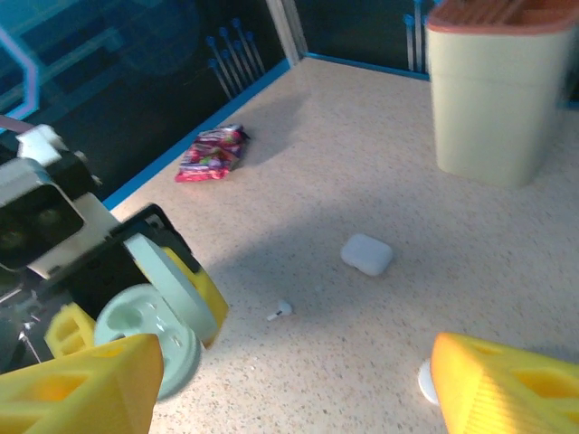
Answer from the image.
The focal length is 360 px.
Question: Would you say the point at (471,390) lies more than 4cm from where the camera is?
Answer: yes

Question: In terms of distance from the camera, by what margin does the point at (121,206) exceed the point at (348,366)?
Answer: 32.1cm, approximately.

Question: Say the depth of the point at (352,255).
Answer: Approximately 43.1cm.

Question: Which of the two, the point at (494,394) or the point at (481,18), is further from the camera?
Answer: The point at (481,18) is the more distant one.

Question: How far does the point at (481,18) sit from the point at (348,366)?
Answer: ~37.0cm

